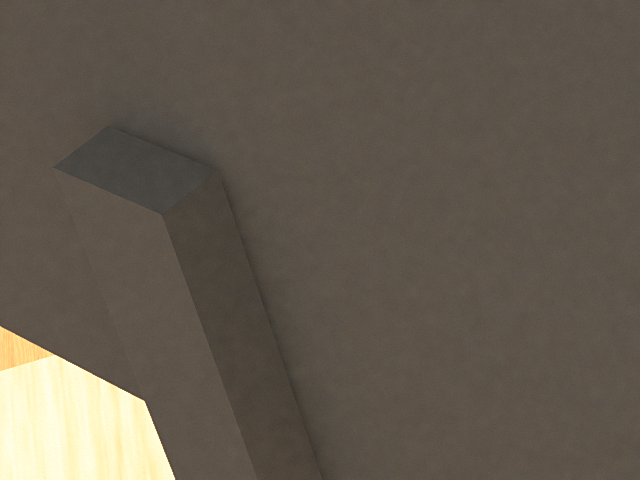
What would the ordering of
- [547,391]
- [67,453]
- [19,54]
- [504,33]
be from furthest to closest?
[67,453]
[19,54]
[547,391]
[504,33]

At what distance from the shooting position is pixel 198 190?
72.1 centimetres

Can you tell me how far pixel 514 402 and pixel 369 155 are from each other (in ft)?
0.291

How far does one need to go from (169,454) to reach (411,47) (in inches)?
10.34

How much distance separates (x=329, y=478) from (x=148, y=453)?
26.7cm

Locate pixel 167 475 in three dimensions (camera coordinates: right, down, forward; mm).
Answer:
(-70, 108, 1044)

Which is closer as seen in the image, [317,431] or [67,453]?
[317,431]

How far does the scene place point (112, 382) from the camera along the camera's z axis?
894 mm

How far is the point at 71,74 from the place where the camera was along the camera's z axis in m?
0.761

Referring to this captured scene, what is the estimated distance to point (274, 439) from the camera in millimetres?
782

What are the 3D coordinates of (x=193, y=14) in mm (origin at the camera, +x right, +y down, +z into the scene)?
(-38, -67, 680)

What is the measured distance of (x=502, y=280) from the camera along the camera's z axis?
0.647 meters

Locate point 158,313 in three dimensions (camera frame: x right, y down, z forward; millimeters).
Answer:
(-54, 24, 759)

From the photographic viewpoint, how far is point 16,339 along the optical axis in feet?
7.302

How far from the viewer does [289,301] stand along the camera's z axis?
0.747m

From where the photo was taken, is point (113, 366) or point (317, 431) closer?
point (317, 431)

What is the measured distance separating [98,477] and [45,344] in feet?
0.496

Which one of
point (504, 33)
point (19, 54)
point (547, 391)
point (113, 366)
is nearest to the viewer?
point (504, 33)

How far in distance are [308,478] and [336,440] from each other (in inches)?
0.99

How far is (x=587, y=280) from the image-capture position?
2.022ft

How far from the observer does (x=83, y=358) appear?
90.0cm

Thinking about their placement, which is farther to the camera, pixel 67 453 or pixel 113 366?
pixel 67 453
